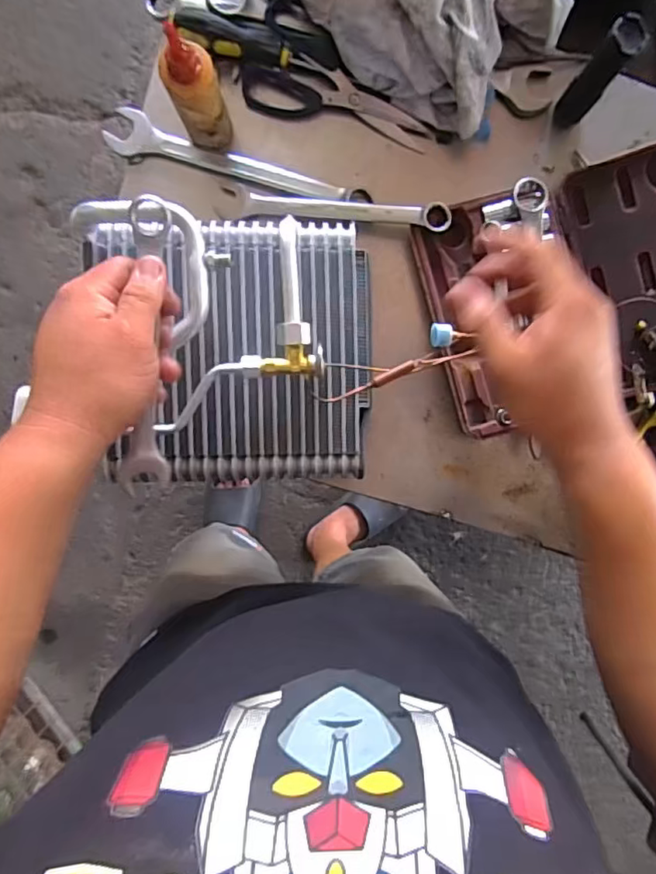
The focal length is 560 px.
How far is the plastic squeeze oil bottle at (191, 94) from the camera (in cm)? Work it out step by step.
Endpoints: (162, 22), (226, 152)
Actual span: about 12.7 cm
Span in the image = sqrt((226 - 162)^2 + (152 - 22)^2) = 145 px
Distance from the camera = focal length * actual span / span in the image = 560 * 12.7 / 145 = 49.0 cm
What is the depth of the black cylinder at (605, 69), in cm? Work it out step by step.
Endpoints: (641, 16), (560, 129)
Actual span: about 12.9 cm
Span in the image = sqrt((641 - 560)^2 + (129 - 16)^2) = 139 px
Distance from the camera = focal length * actual span / span in the image = 560 * 12.9 / 139 = 52.0 cm
